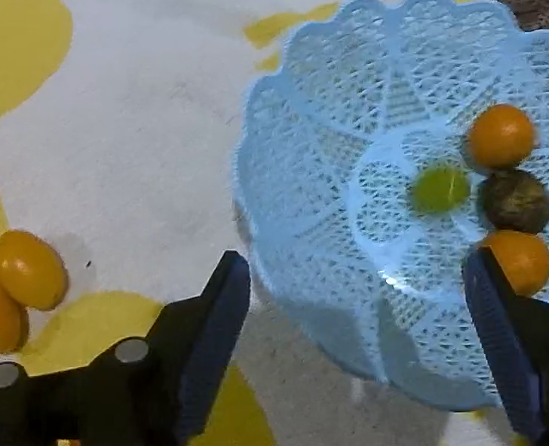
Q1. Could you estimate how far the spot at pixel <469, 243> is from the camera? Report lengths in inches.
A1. It's roughly 9.0 inches from the lens.

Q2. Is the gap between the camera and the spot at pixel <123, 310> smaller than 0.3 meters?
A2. Yes.

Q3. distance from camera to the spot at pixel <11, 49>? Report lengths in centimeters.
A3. About 29.0 centimeters from the camera.

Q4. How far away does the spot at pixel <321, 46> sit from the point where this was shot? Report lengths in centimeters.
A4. It's roughly 22.3 centimeters from the lens.

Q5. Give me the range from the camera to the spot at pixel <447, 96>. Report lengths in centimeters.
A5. Depth: 25.2 centimeters.

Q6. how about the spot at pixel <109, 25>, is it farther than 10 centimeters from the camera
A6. Yes.

